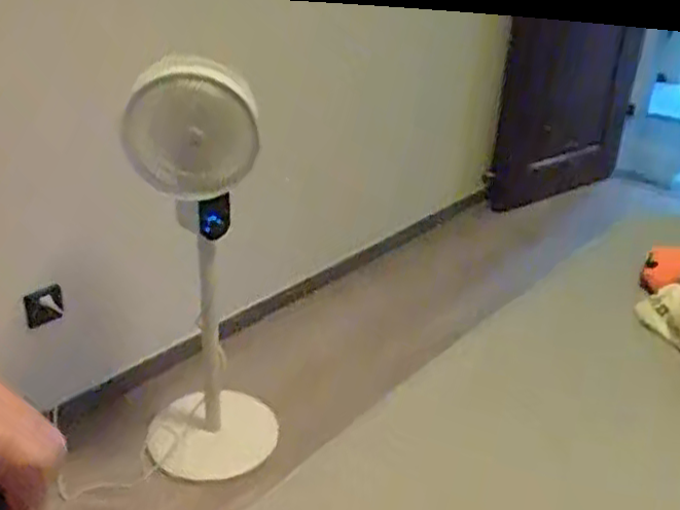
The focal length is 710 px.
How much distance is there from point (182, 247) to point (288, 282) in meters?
0.237

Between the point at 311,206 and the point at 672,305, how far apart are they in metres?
0.717

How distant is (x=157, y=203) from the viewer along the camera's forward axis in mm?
1467

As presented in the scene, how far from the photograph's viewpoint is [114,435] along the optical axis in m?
1.696

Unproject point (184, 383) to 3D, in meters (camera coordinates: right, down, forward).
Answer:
(-0.370, 0.305, 1.700)

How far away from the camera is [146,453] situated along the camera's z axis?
5.473 feet

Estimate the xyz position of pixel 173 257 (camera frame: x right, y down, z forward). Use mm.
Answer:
(-355, 5, 1519)

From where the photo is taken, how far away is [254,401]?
1794 millimetres

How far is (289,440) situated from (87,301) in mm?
613

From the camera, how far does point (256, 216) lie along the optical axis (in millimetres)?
1388

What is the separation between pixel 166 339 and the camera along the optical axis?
5.497 feet

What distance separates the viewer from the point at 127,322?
1.639 meters

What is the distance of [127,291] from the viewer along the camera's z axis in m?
1.596

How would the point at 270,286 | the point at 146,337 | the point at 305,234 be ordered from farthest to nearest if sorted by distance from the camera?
the point at 146,337 → the point at 270,286 → the point at 305,234

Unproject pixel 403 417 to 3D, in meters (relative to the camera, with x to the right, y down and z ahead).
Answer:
(0.113, 0.288, 1.262)

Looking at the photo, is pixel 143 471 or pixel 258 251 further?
pixel 143 471

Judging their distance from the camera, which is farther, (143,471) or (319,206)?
(143,471)

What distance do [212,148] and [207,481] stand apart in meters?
0.801

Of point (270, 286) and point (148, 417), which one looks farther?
point (148, 417)

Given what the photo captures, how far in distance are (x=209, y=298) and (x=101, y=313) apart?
25.1 centimetres

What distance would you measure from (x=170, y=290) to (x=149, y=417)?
34.3 centimetres

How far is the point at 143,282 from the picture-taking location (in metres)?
1.582

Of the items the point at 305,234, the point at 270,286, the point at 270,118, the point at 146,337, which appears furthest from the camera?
the point at 146,337
